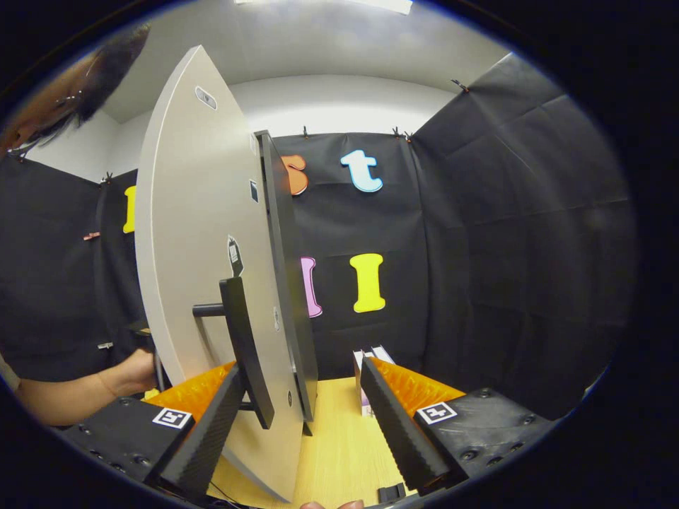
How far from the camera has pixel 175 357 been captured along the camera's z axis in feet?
0.292

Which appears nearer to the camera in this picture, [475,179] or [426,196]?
[475,179]

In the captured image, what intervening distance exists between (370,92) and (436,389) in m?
2.000

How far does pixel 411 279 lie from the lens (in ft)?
3.658

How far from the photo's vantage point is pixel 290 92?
118.3 centimetres

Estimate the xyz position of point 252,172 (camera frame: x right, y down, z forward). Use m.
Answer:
(-0.146, -0.165, 0.352)

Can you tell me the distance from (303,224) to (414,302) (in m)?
0.711

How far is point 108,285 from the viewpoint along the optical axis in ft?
1.963

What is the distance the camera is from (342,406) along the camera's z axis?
23.50 inches

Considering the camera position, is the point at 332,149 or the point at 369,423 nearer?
the point at 369,423

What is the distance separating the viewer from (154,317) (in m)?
0.088

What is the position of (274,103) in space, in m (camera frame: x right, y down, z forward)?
(-0.368, -1.124, 1.133)

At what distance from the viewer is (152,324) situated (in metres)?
0.088

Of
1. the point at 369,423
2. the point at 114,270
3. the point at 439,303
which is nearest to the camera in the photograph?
the point at 369,423

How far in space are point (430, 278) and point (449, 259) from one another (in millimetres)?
169

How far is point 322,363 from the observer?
99.4 centimetres

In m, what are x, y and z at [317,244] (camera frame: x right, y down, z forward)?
(-0.101, -0.053, 1.034)

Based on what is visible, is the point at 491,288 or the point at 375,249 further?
the point at 375,249

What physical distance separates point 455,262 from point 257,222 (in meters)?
0.908

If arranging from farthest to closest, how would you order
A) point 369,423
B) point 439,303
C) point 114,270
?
point 439,303
point 114,270
point 369,423

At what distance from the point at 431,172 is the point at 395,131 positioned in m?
0.487

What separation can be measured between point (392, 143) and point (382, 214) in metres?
0.570

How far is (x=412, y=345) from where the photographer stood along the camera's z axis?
42.70 inches
